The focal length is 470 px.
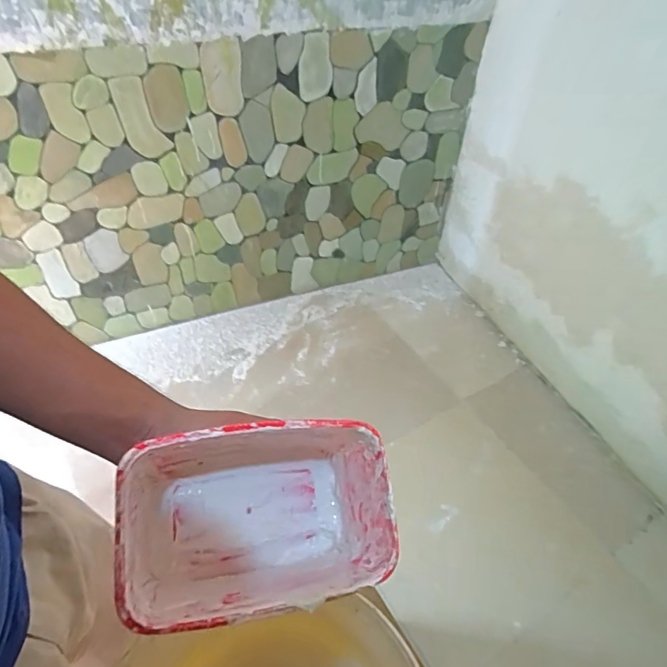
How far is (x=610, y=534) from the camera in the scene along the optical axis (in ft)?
4.39

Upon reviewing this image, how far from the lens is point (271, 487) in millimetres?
348

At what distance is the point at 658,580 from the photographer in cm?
124.0

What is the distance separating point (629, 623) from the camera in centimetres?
116.2

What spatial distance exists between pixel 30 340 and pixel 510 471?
144.7 centimetres

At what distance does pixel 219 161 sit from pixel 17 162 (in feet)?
1.79

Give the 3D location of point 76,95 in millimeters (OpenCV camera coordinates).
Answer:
(-665, -616, 1214)

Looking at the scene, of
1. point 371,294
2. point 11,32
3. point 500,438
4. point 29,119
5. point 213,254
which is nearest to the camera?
point 11,32

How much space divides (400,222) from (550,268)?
2.166ft

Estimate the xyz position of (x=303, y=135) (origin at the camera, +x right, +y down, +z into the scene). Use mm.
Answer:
(-100, -661, 1562)

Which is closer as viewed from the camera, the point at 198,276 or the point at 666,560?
the point at 666,560

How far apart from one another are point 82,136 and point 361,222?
101.4cm

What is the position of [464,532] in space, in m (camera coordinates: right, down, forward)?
(0.379, 0.574, 1.351)

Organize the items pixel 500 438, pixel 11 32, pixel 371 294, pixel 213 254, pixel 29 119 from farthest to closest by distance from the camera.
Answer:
1. pixel 371 294
2. pixel 213 254
3. pixel 500 438
4. pixel 29 119
5. pixel 11 32

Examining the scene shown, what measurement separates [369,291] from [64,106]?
1.27 meters

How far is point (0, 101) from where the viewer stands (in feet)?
3.80

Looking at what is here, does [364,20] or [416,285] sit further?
[416,285]

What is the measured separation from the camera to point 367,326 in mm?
1929

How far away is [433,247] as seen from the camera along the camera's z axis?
7.228ft

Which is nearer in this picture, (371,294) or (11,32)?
(11,32)

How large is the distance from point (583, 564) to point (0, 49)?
1.96 meters

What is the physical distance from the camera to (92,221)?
57.75 inches

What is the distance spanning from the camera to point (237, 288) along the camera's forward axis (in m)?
1.88
